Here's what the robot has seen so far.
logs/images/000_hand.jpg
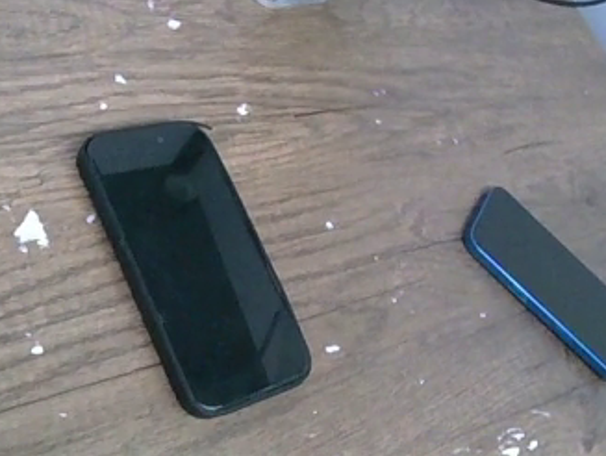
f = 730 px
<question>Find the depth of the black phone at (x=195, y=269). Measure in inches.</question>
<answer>13.9</answer>
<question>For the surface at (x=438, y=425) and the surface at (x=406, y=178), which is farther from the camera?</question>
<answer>surface at (x=406, y=178)</answer>
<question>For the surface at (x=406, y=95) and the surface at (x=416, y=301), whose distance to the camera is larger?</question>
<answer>surface at (x=406, y=95)</answer>
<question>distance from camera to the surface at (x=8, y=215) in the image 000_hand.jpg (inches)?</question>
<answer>12.6</answer>
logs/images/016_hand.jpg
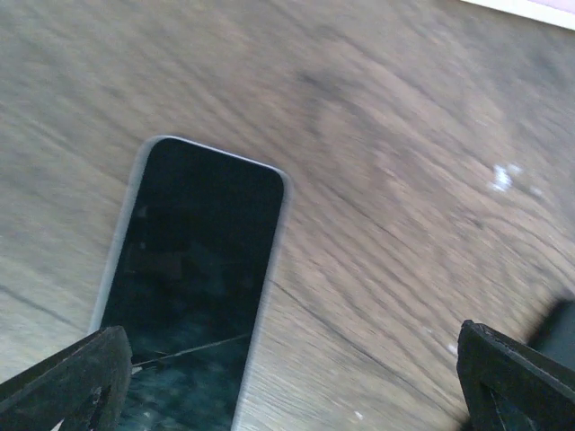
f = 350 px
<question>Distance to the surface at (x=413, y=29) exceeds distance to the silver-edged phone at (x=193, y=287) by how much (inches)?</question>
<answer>2.0</answer>
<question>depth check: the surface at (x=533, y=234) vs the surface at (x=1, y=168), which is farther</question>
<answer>surface at (x=533, y=234)</answer>
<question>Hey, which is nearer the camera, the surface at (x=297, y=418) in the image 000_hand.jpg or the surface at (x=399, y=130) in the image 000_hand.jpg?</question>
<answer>surface at (x=297, y=418) in the image 000_hand.jpg</answer>
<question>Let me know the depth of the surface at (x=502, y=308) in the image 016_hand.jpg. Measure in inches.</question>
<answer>9.1</answer>
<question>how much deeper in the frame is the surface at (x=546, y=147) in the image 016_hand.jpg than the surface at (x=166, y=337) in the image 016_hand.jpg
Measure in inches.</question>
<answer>3.6</answer>
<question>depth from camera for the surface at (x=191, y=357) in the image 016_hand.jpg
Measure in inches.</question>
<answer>6.3</answer>
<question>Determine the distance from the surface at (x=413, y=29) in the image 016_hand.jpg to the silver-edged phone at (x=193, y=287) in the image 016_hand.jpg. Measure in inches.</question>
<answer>7.7</answer>
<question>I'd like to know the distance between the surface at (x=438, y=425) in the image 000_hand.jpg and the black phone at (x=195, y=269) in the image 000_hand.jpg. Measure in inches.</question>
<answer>6.5</answer>
